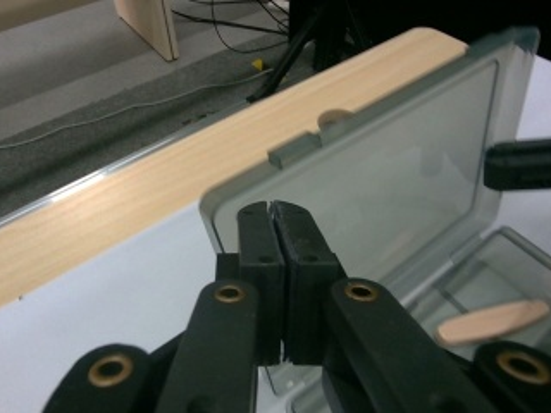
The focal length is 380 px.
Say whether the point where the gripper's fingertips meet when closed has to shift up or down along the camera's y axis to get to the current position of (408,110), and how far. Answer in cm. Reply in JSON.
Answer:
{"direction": "up", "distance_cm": 5.4}

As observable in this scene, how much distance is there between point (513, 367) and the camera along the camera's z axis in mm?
59

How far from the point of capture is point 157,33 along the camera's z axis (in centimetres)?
158.4

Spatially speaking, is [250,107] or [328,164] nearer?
[328,164]

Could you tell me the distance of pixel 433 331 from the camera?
0.881 ft

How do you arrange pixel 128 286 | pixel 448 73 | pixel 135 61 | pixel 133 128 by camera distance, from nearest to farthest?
1. pixel 448 73
2. pixel 128 286
3. pixel 133 128
4. pixel 135 61

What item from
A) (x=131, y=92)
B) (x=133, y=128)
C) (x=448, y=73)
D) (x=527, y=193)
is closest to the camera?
(x=448, y=73)

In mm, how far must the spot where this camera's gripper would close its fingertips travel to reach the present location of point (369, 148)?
91

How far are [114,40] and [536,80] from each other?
1.831 meters

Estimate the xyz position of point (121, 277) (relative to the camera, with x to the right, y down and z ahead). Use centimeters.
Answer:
(-12.2, 5.7, 28.5)

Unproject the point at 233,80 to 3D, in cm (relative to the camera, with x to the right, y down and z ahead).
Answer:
(-18.3, -54.1, 158.5)

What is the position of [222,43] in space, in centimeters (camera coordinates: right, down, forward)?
(-25.2, -77.2, 175.2)

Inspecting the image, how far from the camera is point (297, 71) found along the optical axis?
1564 millimetres

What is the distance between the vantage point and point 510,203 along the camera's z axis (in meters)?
0.343

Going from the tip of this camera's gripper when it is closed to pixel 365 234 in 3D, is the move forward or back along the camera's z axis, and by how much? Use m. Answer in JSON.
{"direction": "forward", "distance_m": 0.105}

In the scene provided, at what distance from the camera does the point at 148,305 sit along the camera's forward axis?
27.3 centimetres

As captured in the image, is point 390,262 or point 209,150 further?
point 209,150

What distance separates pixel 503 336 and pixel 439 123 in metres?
0.161

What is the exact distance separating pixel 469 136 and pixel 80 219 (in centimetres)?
32.8

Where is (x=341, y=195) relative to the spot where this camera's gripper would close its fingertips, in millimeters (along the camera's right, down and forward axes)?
(33, -13, 75)

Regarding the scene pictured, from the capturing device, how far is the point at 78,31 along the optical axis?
5.934ft

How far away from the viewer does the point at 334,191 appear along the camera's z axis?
0.185 metres

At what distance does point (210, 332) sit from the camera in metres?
0.061

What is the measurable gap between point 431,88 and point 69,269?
12.02 inches

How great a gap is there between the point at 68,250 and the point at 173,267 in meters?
0.111

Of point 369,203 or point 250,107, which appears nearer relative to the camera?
point 369,203

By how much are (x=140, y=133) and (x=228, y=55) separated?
1.956 ft
